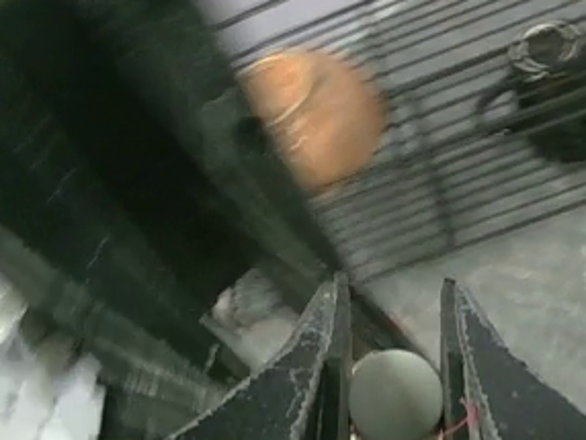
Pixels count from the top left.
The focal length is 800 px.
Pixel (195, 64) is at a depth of 6.5 inches.
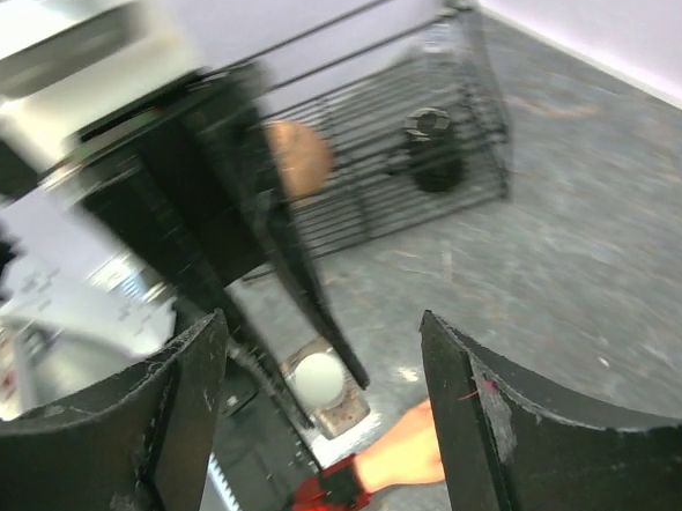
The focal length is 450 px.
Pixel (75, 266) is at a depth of 32.3 inches.
